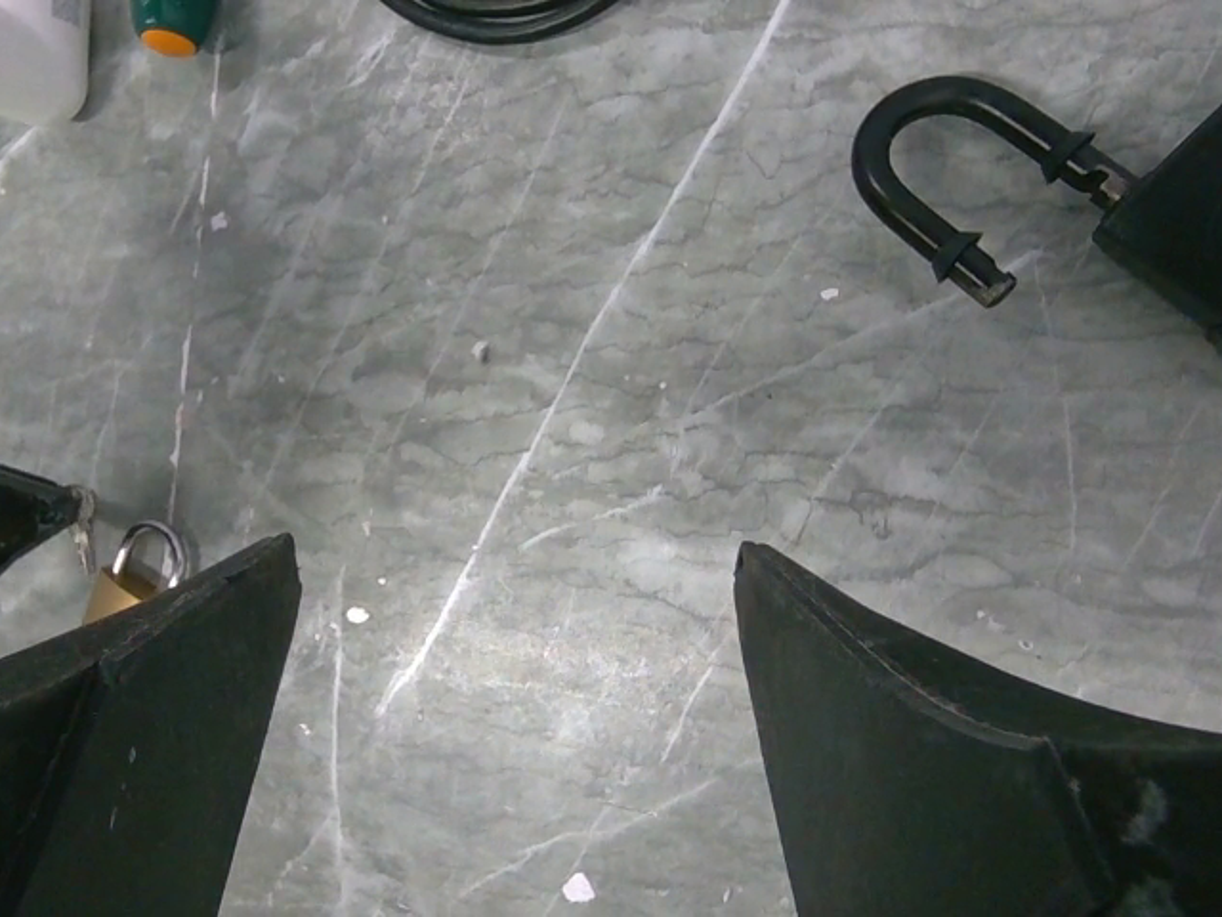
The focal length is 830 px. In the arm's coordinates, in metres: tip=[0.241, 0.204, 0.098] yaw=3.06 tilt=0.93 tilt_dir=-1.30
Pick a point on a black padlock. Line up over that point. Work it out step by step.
Black padlock: pixel (1217, 228)
Going straight down, the gripper lands at: (656, 517)
Offset right in the picture ≈ 0.118 m
Offset up in the picture ≈ 0.062 m
Picture right, in the arm's axes = (cos(yaw), sin(yaw)) = (cos(3.06), sin(3.06)) = (-0.997, 0.082)
Picture up, in the arm's axes = (-sin(yaw), cos(yaw)) = (-0.082, -0.997)
Move = offset right × picture right + offset up × picture up = 0.118 × (-0.997, 0.082) + 0.062 × (-0.082, -0.997) = (-0.123, -0.052) m
New position = tip + move = (0.241, 0.204) + (-0.123, -0.052) = (0.118, 0.152) m
Distance to move = √((-0.123)² + (-0.052)²) = 0.134 m
Lined up before the move (within 0.02 m)? 0.134 ≥ 0.02, so no
